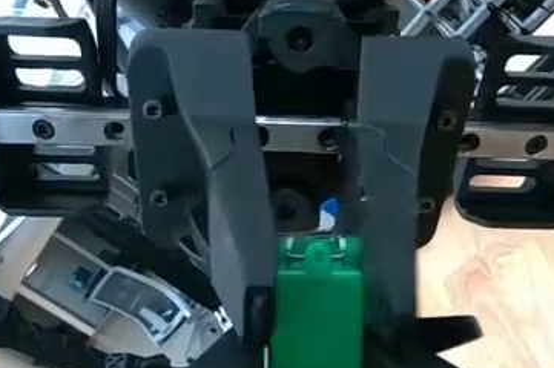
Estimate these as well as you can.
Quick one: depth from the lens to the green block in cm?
8.8cm.
